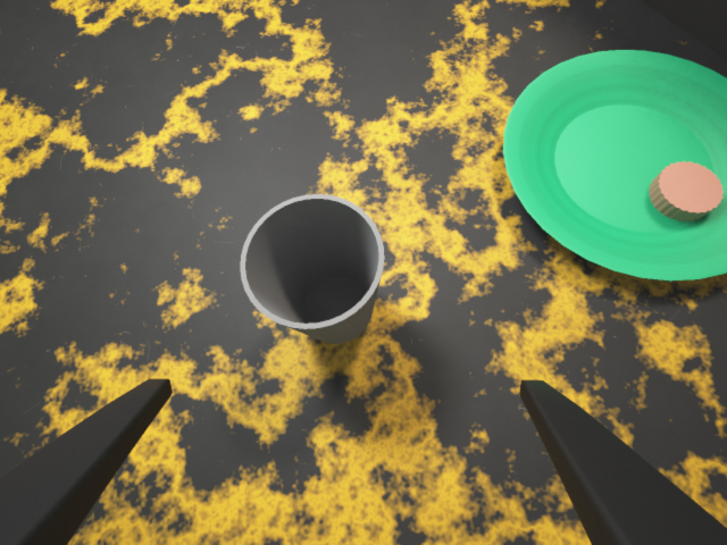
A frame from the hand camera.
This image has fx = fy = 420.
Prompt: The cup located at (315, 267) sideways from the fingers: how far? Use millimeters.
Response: Left 37 mm.

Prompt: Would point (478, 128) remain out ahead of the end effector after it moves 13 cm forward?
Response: Yes.

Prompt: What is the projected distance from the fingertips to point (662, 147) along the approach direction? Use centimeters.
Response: Approximately 28.1 cm.

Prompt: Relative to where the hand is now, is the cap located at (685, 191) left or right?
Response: Right.

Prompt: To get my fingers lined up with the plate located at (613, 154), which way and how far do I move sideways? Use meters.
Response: Right 0.211 m.

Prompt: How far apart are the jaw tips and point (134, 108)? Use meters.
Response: Approximately 0.428 m.

